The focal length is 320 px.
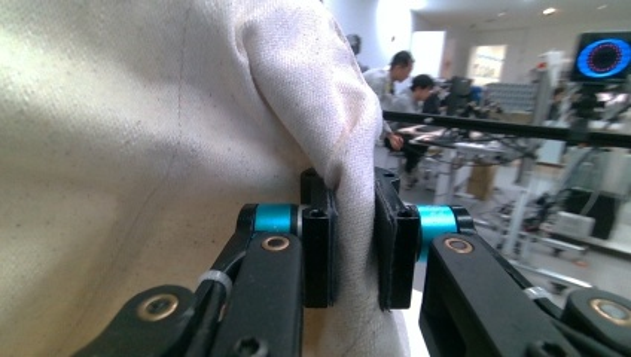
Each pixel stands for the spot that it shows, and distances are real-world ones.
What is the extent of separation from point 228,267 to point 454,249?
50 millimetres

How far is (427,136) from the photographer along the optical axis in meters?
2.39

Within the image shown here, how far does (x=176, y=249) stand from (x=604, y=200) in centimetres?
313.7

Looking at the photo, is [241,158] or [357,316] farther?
[241,158]

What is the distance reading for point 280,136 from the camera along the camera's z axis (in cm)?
12.6

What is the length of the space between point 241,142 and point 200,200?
0.03 m

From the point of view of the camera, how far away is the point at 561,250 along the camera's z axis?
94.87 inches

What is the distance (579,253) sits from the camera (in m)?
2.34

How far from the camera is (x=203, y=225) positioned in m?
0.14

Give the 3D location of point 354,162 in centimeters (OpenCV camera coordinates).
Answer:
(1.1, -0.5, 9.4)

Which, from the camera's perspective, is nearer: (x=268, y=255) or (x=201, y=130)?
(x=268, y=255)

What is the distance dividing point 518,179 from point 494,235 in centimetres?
71.8

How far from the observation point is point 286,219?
0.276 feet

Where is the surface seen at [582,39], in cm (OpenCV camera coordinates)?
(68.6, -35.8, 82.4)

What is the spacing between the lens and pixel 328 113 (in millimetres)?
103

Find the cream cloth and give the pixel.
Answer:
(151, 149)

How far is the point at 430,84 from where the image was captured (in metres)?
3.42
